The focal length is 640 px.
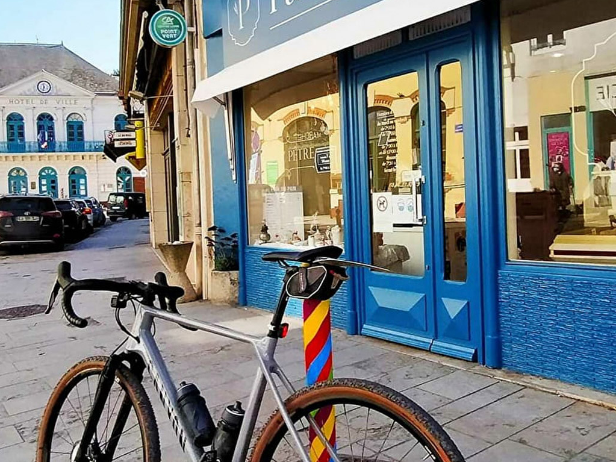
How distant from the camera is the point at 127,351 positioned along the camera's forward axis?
2.67m

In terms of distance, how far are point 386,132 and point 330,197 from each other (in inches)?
46.1

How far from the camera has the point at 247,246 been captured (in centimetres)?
779

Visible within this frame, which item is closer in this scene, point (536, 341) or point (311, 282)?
point (311, 282)

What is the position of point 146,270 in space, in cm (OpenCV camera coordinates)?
(-316, 73, 1281)

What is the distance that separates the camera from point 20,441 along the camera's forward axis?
4221mm

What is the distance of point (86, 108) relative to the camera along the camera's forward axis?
177ft

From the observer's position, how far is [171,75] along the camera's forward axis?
42.6 feet

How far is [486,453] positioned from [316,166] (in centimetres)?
384

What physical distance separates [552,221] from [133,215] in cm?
3987

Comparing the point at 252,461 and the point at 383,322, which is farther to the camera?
the point at 383,322

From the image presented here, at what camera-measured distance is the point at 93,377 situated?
2.81m

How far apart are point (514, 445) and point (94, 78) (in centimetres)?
5972

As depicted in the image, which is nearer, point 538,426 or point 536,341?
point 538,426

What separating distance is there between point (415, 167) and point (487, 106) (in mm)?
969

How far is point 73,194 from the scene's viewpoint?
5359 cm

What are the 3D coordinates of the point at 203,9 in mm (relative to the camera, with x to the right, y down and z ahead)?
(-1386, -2937, 8230)

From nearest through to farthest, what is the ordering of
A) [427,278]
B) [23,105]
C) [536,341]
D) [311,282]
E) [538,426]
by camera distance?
[311,282], [538,426], [536,341], [427,278], [23,105]

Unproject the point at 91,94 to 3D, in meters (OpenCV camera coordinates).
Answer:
(-18.42, -11.68, 53.74)

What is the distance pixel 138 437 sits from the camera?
2.65 meters

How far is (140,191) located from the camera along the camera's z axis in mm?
53216

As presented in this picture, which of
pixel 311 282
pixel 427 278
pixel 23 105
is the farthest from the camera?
pixel 23 105

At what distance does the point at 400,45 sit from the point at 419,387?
2748 millimetres
